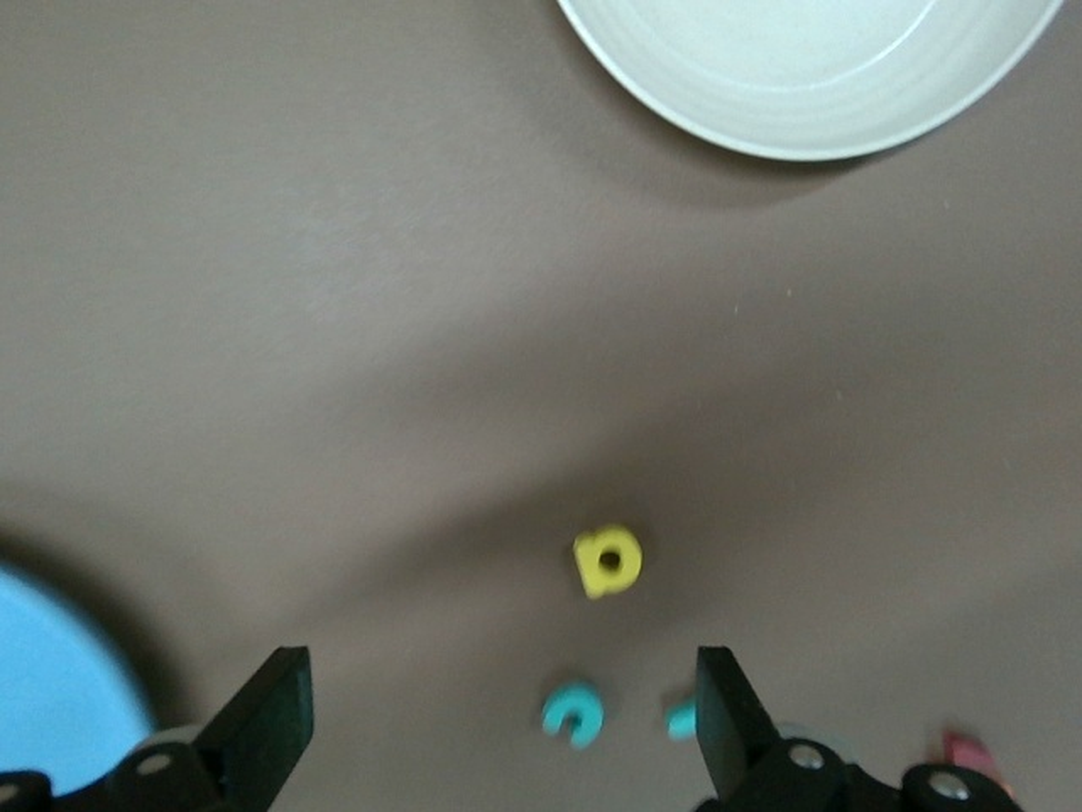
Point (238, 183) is 0 centimeters above the table.
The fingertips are 10 centimeters off the table.
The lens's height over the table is 26 centimeters.
